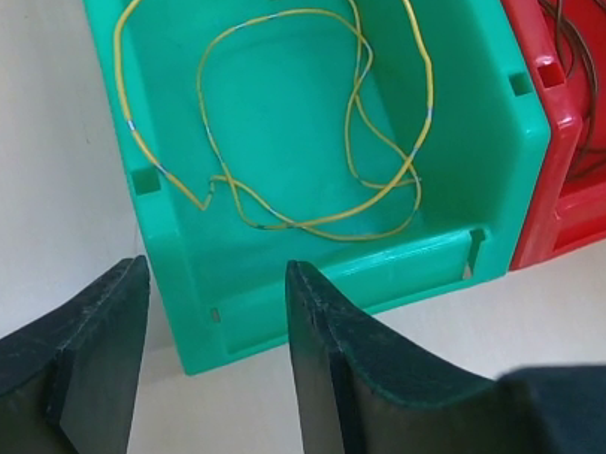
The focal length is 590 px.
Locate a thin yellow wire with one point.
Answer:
[120,64]

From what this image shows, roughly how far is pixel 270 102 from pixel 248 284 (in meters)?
0.076

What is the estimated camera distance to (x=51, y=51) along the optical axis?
22.6cm

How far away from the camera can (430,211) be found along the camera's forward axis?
0.773 ft

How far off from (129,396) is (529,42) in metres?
0.151

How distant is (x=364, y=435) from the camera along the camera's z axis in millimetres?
71

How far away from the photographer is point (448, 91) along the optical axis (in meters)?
0.203

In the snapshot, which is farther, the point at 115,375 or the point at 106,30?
the point at 106,30

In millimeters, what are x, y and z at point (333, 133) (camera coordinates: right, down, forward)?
(12, -39, 245)

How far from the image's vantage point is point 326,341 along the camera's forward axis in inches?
3.78

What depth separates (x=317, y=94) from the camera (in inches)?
9.70

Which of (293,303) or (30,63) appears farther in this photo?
(30,63)

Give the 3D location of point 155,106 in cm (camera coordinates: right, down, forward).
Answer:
(-5.9, -4.9, 23.0)

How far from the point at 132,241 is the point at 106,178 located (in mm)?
27

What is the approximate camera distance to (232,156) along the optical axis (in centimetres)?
23.4

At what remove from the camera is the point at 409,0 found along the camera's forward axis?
0.691 feet

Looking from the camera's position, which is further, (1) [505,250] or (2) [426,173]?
(2) [426,173]

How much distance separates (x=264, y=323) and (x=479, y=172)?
8.6 cm
